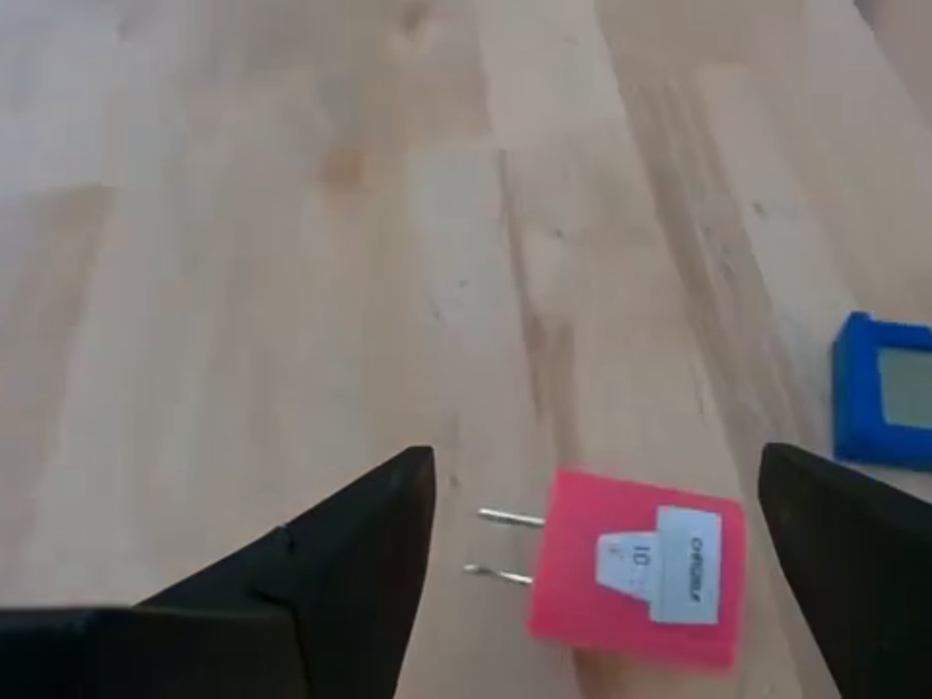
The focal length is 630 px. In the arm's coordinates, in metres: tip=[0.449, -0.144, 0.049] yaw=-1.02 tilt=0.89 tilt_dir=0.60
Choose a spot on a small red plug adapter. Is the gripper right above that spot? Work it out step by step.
Small red plug adapter: pixel (639, 569)
Where the gripper would land: (594, 500)
Gap right in the image ≈ 0.008 m
Gap up in the image ≈ -0.014 m
Image right, in the arm's axes = (cos(yaw), sin(yaw)) = (cos(-1.02), sin(-1.02)) = (0.523, -0.852)
Image up, in the arm's axes = (-sin(yaw), cos(yaw)) = (0.852, 0.523)
Move = gap right × image right + gap up × image up = 0.008 × (0.523, -0.852) + (-0.014) × (0.852, 0.523) = (-0.008, -0.014) m
Goal = tip + move = (0.449, -0.144) + (-0.008, -0.014) = (0.441, -0.158) m
Length of the move = √((-0.008)² + (-0.014)²) = 0.016 m
Lined up (within 0.02 m)? 0.016 < 0.02, so yes
